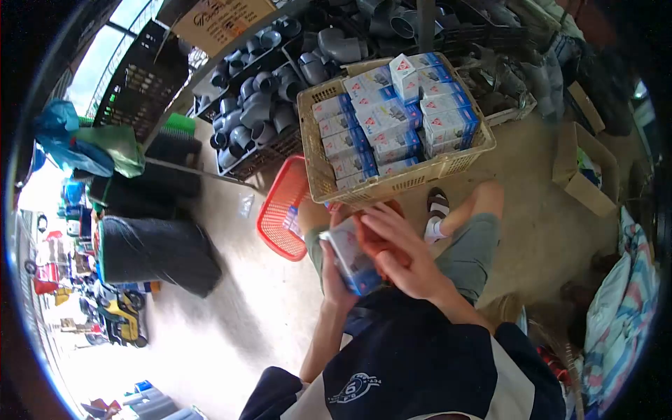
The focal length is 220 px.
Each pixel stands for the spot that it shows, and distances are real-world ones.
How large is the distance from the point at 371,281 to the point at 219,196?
139.2 cm

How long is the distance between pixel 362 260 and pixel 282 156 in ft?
2.756

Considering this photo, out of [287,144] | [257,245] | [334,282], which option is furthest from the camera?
[257,245]

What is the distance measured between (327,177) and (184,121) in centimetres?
151.2

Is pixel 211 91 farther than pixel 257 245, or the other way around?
pixel 257 245

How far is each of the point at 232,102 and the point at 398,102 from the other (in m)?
0.951

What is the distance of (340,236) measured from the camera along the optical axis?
0.341 meters

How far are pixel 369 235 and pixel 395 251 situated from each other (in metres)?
0.040

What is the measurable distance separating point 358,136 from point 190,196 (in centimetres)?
148.2

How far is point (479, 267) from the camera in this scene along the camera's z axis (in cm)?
44.9

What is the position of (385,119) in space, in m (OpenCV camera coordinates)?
(0.119, -0.247, 0.513)

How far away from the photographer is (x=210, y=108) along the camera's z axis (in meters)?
1.120

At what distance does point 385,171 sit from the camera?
2.001 feet

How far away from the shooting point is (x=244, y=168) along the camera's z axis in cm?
109.3

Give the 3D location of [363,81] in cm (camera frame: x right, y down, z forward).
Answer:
(6.6, -38.3, 53.5)

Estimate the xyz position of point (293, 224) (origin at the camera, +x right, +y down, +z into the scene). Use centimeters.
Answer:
(-24.9, 5.4, 113.5)

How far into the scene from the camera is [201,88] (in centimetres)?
53.9

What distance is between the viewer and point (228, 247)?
1.331 metres

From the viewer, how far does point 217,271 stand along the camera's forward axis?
135.7 centimetres

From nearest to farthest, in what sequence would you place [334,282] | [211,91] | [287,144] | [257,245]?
[334,282] → [211,91] → [287,144] → [257,245]

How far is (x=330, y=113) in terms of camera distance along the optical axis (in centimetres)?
62.9

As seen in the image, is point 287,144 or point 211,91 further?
point 287,144
